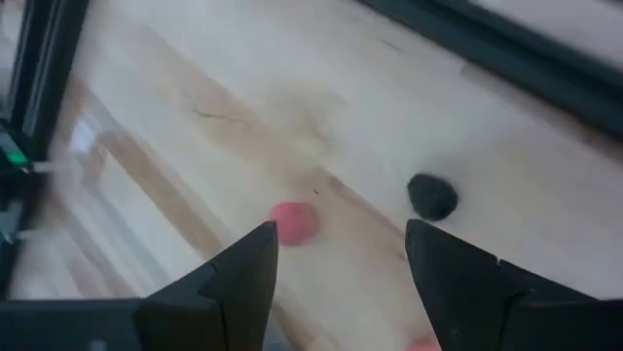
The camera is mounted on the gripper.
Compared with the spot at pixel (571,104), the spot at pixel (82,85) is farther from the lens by 197 millimeters.
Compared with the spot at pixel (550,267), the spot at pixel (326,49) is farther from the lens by 47 millimeters.
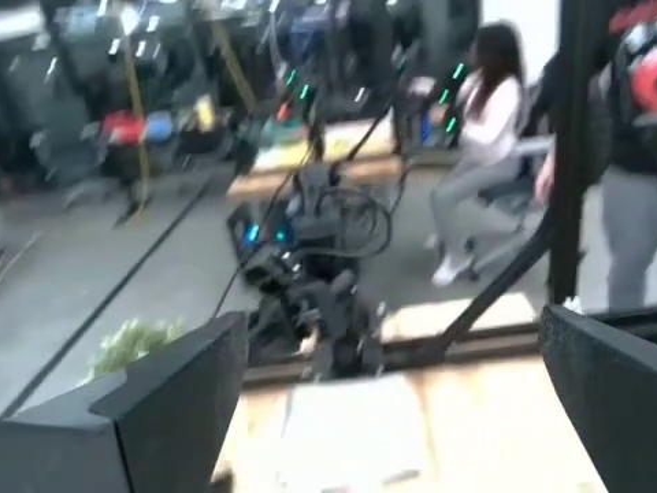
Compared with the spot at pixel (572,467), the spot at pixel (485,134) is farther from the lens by 1627 millimeters.
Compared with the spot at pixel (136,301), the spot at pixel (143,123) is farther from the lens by 1398 millimeters.
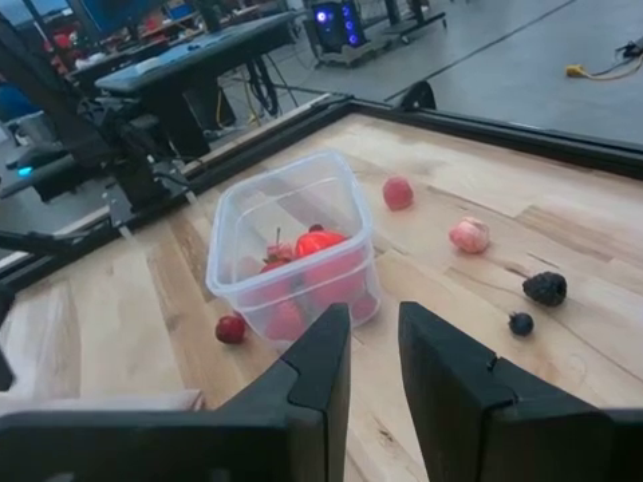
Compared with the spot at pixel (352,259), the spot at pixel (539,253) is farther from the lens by 45 millimeters.
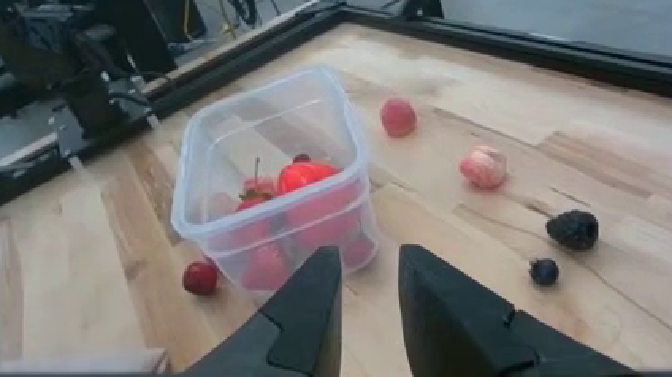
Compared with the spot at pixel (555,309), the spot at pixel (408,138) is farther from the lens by 175 millimeters.
